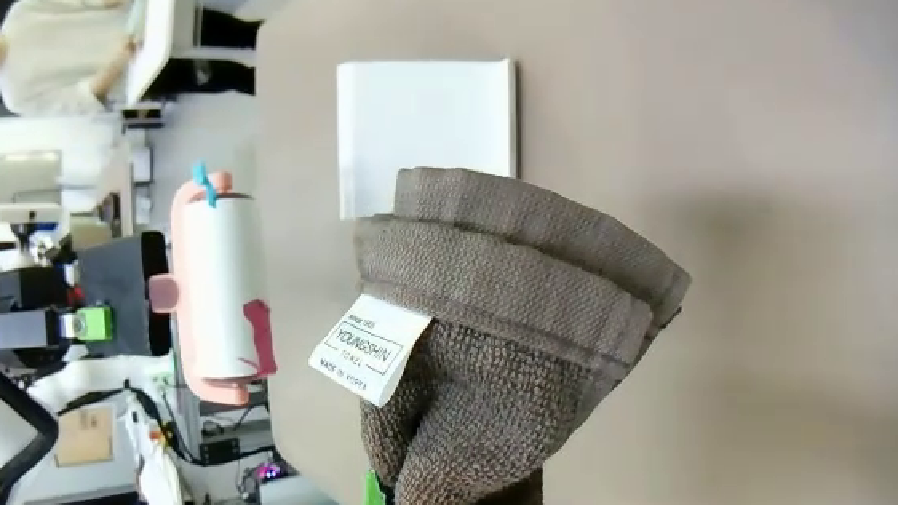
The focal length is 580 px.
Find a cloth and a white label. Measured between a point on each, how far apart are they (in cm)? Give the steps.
Cloth: pixel (545, 296), depth ≈ 10.9 cm
White label: pixel (365, 352), depth ≈ 12.2 cm
Offset across the image ≈ 3.7 cm
Depth offset = 12.2 - 10.9 = 1.3 cm
Total distance = √(offset across the image² + depth offset²) = √(3.7² + 1.3²) = 3.9 cm
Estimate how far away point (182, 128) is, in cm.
462.1
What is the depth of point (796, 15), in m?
0.196
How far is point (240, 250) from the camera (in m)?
0.321
